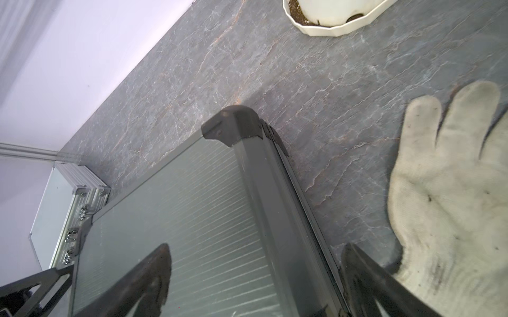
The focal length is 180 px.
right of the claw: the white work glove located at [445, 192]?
yes
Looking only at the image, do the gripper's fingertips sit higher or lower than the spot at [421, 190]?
lower
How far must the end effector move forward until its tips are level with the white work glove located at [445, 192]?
about 6.2 cm
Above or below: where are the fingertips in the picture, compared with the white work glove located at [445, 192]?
below
